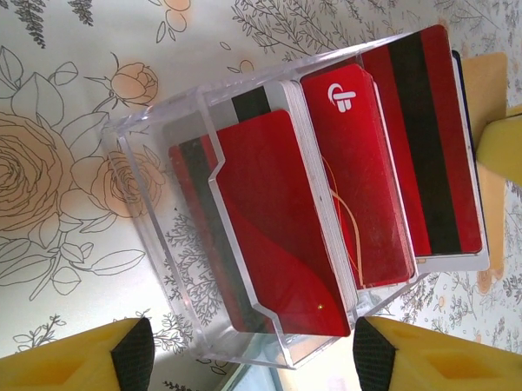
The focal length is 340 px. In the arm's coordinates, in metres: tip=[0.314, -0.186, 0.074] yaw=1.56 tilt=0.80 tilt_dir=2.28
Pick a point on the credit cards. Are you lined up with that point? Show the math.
Credit cards: pixel (261, 226)
Spot straight below the gripper: (165, 297)
Error right in the image: about 0.020 m
Error up in the image: about 0.029 m
Image right, in the arm's axes = (cos(yaw), sin(yaw)) = (cos(1.56), sin(1.56)) = (0.011, 1.000)
Image up, in the arm's axes = (-sin(yaw), cos(yaw)) = (-1.000, 0.011)
Move = error right * image right + error up * image up = 0.020 * (0.011, 1.000) + 0.029 * (-1.000, 0.011) = (-0.029, 0.020) m
New position = tip + move = (0.314, -0.186) + (-0.029, 0.020) = (0.285, -0.166) m
Distance to move = sqrt((-0.029)^2 + 0.020^2) = 0.035 m
Lined up (within 0.02 m)? 0.035 >= 0.02, so no
